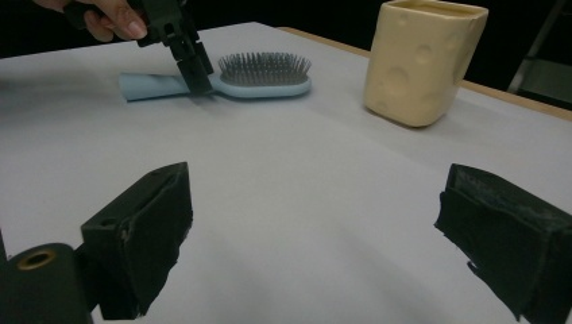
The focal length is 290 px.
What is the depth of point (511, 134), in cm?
31.1
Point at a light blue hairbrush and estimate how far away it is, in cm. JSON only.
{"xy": [265, 74], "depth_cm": 33.8}
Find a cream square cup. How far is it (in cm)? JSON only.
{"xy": [428, 30], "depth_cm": 25.4}
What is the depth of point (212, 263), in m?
0.17
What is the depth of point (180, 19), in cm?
27.2
